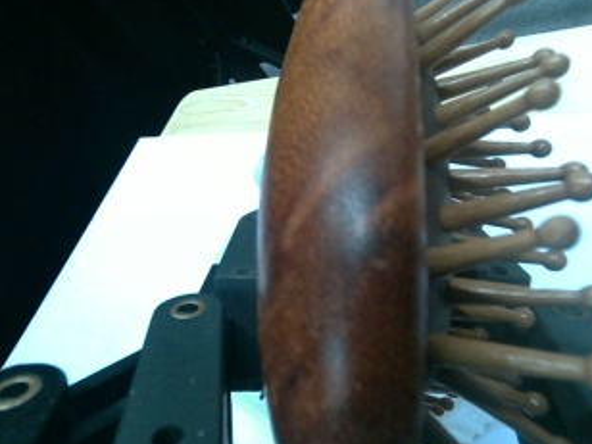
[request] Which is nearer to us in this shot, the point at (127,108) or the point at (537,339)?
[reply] The point at (537,339), I think.
